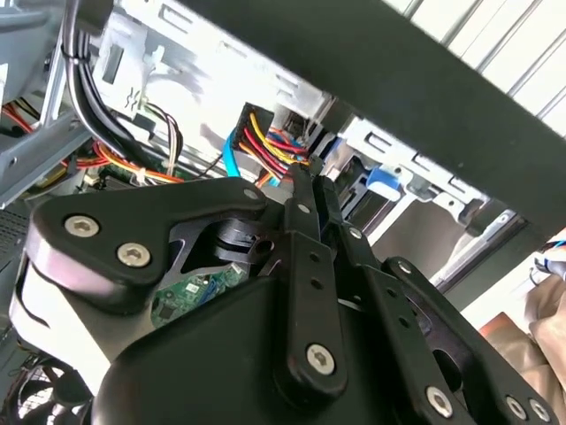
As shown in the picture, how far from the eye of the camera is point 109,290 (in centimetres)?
6.5

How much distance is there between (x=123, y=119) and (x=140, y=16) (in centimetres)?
20.3

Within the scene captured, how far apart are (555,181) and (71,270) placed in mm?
183

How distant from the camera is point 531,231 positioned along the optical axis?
0.548 feet

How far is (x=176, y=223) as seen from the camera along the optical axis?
0.09 metres

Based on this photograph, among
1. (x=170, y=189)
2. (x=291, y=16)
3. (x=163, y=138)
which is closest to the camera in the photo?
(x=170, y=189)

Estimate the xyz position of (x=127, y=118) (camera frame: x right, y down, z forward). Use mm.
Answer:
(-135, -80, 303)

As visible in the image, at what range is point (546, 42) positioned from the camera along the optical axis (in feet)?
0.94

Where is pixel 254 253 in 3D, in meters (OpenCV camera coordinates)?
(-0.009, 0.014, 0.112)

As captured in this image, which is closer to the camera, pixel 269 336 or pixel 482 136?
pixel 269 336

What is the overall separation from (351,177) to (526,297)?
0.40m

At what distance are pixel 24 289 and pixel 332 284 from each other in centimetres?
6.8

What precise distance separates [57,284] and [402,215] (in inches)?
10.13

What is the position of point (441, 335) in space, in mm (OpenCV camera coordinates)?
(47, 36, 101)

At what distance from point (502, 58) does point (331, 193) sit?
0.817ft

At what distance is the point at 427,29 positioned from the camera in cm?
27.8

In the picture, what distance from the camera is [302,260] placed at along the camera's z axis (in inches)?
3.51

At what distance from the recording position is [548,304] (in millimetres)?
427

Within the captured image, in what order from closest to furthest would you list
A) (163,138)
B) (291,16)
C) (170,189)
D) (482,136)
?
(170,189) → (291,16) → (482,136) → (163,138)

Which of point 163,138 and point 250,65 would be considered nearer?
point 250,65

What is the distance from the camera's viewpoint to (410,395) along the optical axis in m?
0.07

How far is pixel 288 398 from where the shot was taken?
0.06 metres
